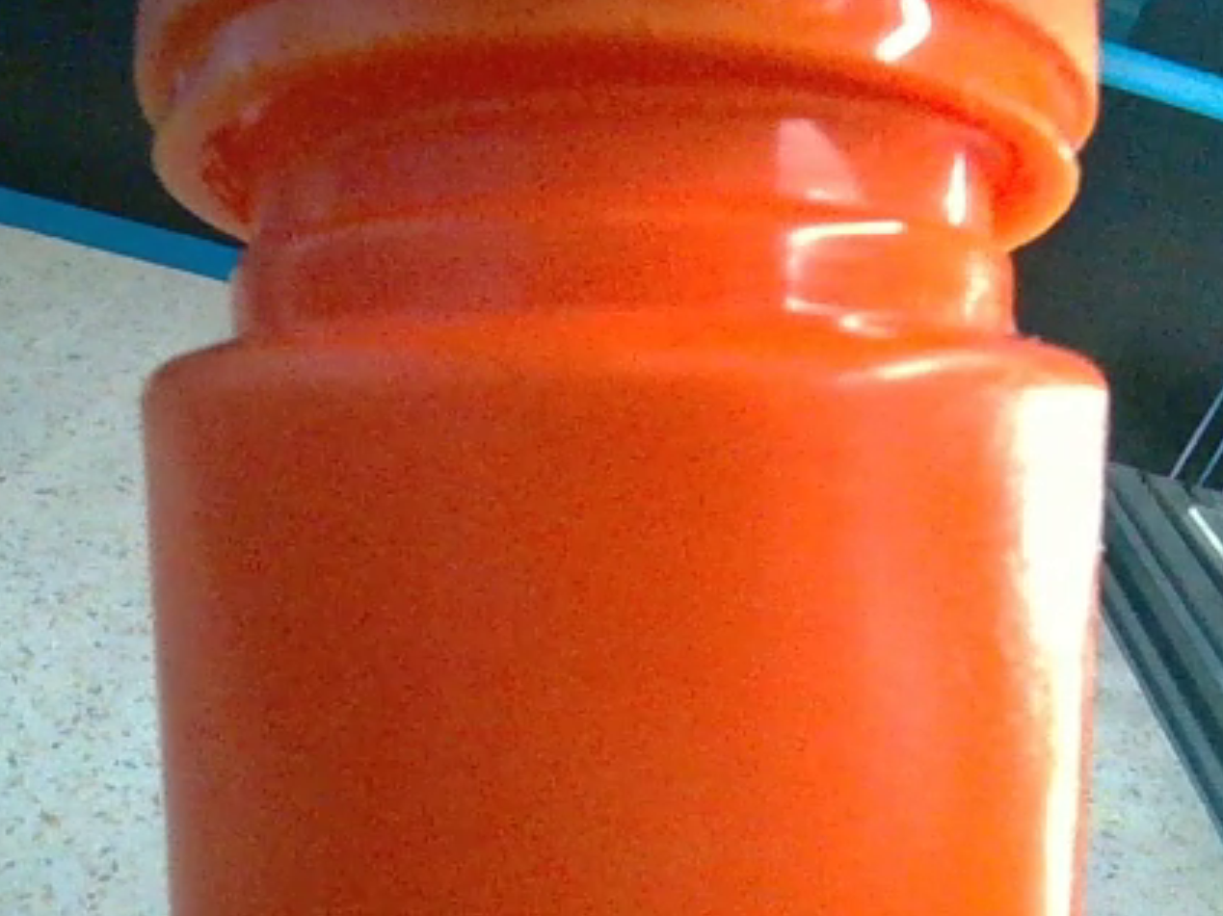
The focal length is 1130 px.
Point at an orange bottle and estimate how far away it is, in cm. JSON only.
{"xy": [623, 732], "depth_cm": 4.9}
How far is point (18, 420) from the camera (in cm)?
43.0
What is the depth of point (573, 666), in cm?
4.9
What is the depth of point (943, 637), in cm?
5.2
